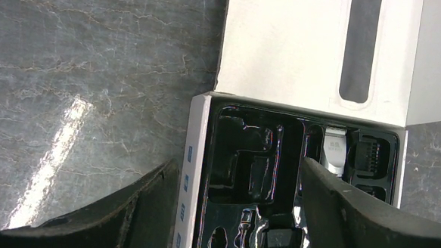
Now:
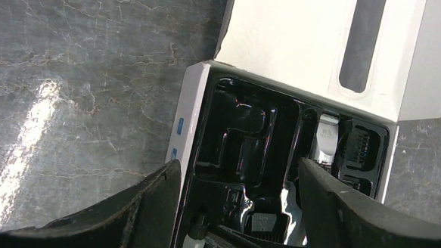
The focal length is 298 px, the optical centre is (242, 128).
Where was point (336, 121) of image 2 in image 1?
[343, 132]
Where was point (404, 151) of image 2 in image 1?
[416, 168]
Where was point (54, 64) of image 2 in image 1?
[77, 71]
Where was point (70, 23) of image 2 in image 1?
[94, 35]
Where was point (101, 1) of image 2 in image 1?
[122, 17]
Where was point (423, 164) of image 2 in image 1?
[438, 183]
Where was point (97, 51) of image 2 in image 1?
[116, 60]
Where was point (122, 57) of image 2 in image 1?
[138, 67]
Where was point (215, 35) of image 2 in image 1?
hidden
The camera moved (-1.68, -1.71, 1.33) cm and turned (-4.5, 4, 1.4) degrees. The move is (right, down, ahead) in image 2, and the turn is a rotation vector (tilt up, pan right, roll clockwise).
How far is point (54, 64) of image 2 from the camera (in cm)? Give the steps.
Same point in image 1: (77, 71)
Lens distortion: small
Corrected for the turn = (77, 71) rotated by (4.5, -4, -1.4) degrees = (44, 48)
Disparity in y = 48 - 64 = -16 px
Pixels from centre = 48 - 128 = -80 px
Depth = (focal length × move down - pixels from centre × move ahead) / disparity = (298 × (-1.71) - (-80) × 1.33) / (-16) = (-509.58 - (-106.4)) / (-16) = -403.18 / (-16) = 25.2 cm
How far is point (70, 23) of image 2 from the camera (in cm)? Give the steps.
Same point in image 1: (94, 35)
Lens distortion: small
Corrected for the turn = (94, 35) rotated by (4.5, -4, -1.4) degrees = (60, 9)
Disparity in y = 9 - 23 = -14 px
Pixels from centre = 9 - 128 = -119 px
Depth = (focal length × move down - pixels from centre × move ahead) / disparity = (298 × (-1.71) - (-119) × 1.33) / (-14) = (-509.58 - (-158.27)) / (-14) = -351.31 / (-14) = 25.1 cm
